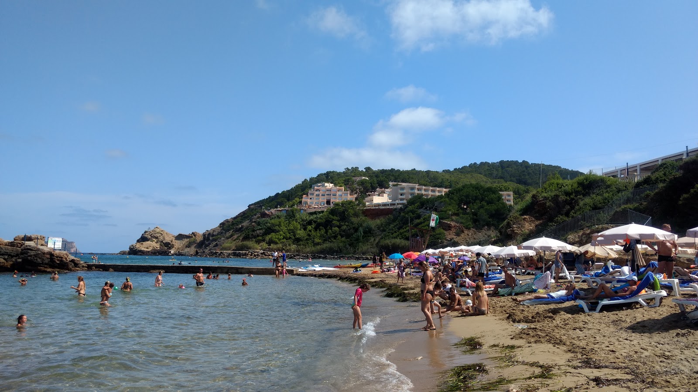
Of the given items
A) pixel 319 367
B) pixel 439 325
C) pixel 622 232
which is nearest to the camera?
pixel 319 367

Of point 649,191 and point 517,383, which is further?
point 649,191

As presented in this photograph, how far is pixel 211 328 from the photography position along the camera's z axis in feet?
37.0

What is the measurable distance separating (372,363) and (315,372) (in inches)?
35.8

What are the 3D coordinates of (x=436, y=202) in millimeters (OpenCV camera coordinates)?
(14742, 1071, 77500)

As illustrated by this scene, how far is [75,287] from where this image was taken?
20.7m

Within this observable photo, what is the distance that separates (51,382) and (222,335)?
4045mm

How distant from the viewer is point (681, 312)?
267 inches

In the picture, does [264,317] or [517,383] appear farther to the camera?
[264,317]

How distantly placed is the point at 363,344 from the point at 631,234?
312 inches

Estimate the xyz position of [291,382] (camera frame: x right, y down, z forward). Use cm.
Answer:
(-82, 264, 647)

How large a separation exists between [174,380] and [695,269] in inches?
514

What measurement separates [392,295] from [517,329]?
9.92m

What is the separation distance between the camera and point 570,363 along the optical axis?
17.6 feet

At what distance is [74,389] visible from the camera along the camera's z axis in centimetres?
627

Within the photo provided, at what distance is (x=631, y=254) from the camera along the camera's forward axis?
1448 cm

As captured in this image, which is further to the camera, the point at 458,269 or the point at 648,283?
the point at 458,269

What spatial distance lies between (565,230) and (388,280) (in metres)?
14.2

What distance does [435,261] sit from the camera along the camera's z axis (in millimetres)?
28125

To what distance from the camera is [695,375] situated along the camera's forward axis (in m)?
4.46

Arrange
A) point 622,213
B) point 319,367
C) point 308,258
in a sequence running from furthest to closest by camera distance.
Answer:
point 308,258 > point 622,213 > point 319,367

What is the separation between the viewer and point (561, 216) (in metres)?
37.8

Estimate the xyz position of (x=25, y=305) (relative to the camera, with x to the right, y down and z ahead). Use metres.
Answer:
(-11.07, 3.76, 15.66)
